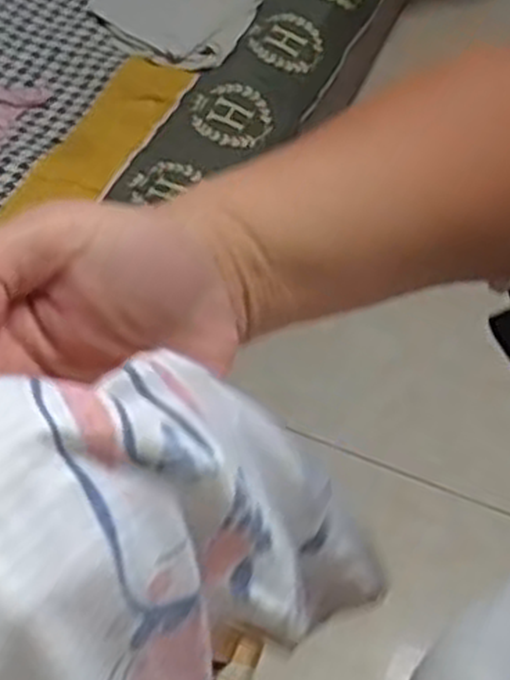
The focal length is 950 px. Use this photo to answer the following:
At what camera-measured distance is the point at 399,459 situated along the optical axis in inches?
65.91

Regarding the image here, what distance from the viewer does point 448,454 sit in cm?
166.1

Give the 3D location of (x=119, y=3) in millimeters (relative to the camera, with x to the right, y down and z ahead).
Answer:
(-268, -670, 1812)

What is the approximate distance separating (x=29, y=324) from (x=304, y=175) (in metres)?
0.110

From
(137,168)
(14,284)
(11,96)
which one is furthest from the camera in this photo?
(11,96)

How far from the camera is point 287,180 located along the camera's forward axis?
318 mm

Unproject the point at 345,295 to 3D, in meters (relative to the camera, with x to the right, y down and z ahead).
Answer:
(0.031, -0.016, 0.333)

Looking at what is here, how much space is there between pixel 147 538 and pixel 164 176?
1317mm

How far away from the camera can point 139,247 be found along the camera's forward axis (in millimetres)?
272

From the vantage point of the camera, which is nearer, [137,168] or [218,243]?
[218,243]

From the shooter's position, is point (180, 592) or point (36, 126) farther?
point (36, 126)

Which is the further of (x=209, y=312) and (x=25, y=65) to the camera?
(x=25, y=65)

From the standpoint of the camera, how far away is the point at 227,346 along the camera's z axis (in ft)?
1.005

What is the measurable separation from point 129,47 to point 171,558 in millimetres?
1624

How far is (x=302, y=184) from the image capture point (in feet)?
1.046

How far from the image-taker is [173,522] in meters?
0.253

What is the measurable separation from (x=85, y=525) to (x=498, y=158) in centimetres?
19.9

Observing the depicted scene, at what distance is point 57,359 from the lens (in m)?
0.272

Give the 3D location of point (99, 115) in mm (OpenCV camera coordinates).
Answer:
(-272, -392, 1613)

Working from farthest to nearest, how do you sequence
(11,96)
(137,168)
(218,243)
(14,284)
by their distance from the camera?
(11,96)
(137,168)
(218,243)
(14,284)

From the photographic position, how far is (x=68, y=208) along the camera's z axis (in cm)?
26.2

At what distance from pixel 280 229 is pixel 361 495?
1.329 metres

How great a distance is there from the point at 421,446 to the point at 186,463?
146.2 cm
